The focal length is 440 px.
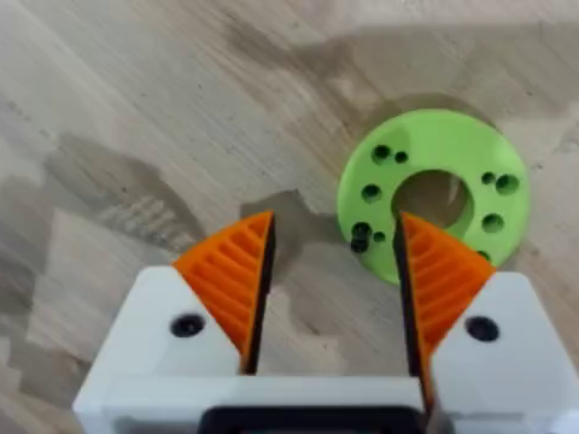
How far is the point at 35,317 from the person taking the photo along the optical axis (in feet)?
0.945

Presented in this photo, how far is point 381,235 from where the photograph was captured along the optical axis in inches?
8.79

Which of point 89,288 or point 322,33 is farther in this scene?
point 89,288

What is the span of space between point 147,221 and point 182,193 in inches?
1.08

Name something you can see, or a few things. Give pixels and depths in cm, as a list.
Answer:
- green disc (467, 157): 19.1 cm

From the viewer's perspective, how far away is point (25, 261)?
275 mm

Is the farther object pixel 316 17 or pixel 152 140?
pixel 152 140

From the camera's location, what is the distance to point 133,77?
0.227 meters

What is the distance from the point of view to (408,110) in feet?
0.681

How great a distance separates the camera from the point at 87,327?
28.4 centimetres

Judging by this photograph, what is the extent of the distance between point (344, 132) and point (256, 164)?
48 millimetres

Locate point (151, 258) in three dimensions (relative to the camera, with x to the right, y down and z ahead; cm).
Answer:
(-7.8, 2.4, 26.0)

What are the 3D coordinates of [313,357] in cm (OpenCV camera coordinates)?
(1.4, 8.3, 26.3)

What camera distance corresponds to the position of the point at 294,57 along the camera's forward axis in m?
0.210

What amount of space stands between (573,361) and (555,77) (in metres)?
0.155

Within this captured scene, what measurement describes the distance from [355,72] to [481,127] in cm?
6.4

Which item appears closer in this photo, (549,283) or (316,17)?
(316,17)

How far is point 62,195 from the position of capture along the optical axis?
10.09 inches
